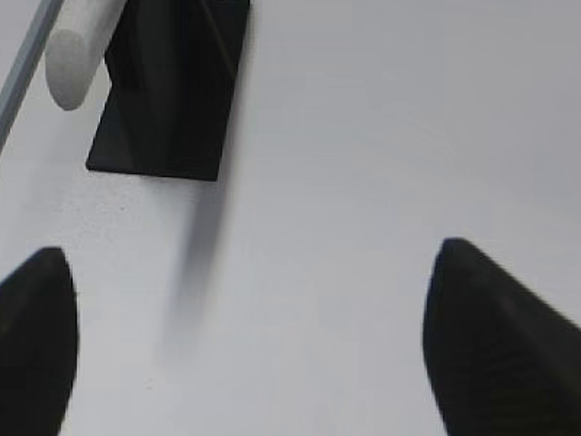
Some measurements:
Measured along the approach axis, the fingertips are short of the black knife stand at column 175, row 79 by 29.0 centimeters.
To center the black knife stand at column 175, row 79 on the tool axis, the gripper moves 4.0 centimeters left and 5.7 centimeters down.
